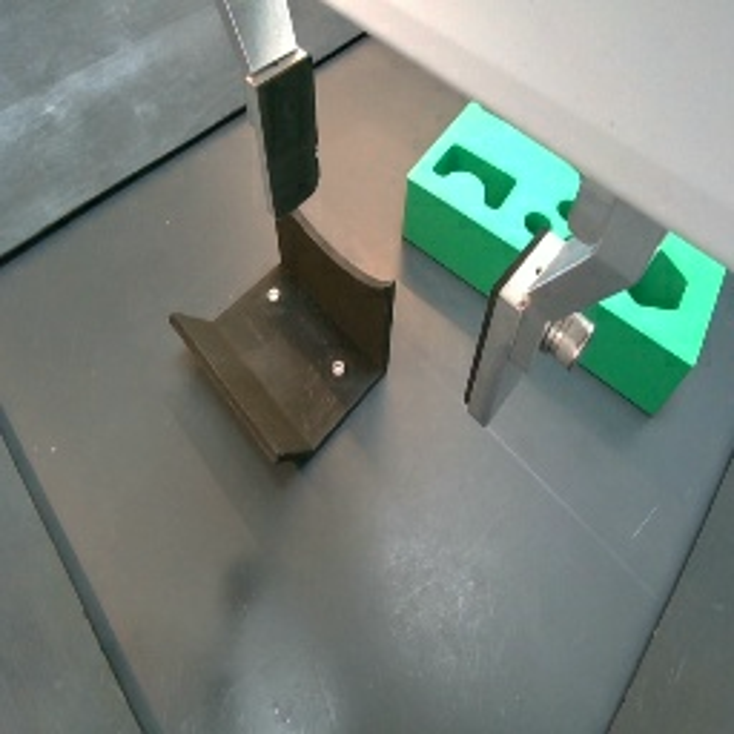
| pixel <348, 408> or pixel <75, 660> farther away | Pixel <348, 408>. |
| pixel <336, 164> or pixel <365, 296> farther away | Pixel <336, 164>. |
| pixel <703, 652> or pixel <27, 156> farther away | Pixel <27, 156>. |
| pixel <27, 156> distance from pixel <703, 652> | 56cm. |
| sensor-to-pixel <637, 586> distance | 28cm. |
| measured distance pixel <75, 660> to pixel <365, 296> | 23cm. |
